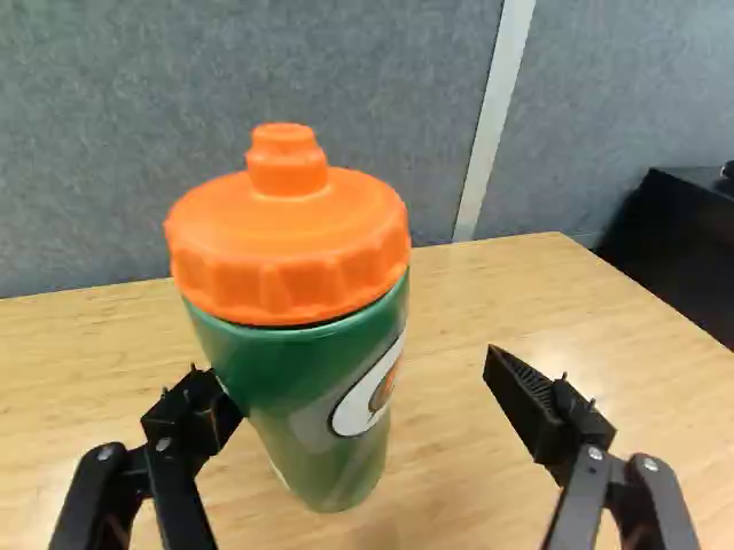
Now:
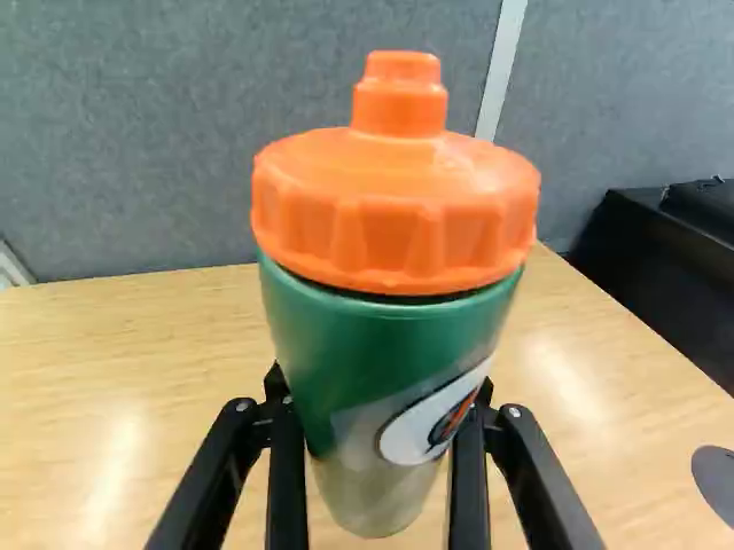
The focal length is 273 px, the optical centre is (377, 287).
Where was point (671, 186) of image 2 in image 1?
[727, 163]
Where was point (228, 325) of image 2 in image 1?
[97, 391]
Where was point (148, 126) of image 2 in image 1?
out of view
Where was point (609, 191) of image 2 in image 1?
[651, 171]
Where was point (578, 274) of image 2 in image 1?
[627, 281]
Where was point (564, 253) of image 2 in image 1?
[589, 250]
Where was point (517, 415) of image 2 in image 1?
moved
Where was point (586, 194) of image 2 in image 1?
[622, 174]
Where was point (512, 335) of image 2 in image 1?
hidden
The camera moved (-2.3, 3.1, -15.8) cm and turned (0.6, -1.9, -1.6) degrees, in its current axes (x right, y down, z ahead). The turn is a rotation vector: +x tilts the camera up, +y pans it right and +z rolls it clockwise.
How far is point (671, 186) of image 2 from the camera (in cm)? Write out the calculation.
In image 1: (727, 163)
Lens distortion: too large to triangulate
Depth ≈ 56.4 cm
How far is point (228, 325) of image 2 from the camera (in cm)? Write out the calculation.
In image 1: (97, 391)
Lens distortion: too large to triangulate
Depth ≈ 39.7 cm
